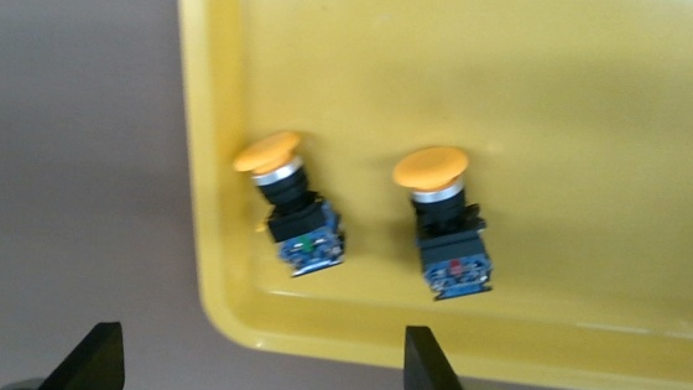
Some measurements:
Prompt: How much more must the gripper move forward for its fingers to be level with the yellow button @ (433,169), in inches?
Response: 3.4 inches more.

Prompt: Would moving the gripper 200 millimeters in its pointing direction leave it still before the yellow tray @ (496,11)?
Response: Nope.

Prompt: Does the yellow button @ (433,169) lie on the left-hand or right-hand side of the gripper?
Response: It's right for the yellow button @ (433,169).

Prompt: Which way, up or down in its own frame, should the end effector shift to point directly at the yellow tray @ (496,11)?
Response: In the gripper's frame, pointing straight at the yellow tray @ (496,11) requires the gripper to move up.

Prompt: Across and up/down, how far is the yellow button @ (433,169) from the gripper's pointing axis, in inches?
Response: Go 3.2 inches to the right and 1.8 inches up.

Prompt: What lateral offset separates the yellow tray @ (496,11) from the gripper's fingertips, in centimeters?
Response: Probably 11.3 centimeters to the right.

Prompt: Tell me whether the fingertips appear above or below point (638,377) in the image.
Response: In the image, the fingertips are above point (638,377).

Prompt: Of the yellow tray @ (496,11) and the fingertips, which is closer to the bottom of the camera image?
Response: The fingertips are closer to the bottom edge than the yellow tray @ (496,11).

